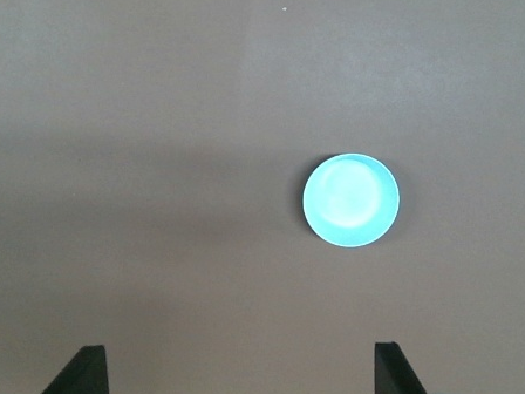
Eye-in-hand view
The side-to-side move that centers the gripper on the small pale round bowl at pixel (x=350, y=198) is 12cm right.
